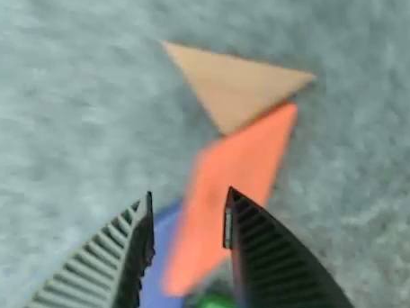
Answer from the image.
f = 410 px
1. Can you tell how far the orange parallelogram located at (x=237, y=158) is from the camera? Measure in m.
About 0.129m from the camera.
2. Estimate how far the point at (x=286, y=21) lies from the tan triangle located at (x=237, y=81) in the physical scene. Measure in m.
Roughly 0.024m.
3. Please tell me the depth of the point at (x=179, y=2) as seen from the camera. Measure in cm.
Looks like 12.3cm.
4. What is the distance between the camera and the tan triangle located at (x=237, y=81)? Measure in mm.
Around 127mm.
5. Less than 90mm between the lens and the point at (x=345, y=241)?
no
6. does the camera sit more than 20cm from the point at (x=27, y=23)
no
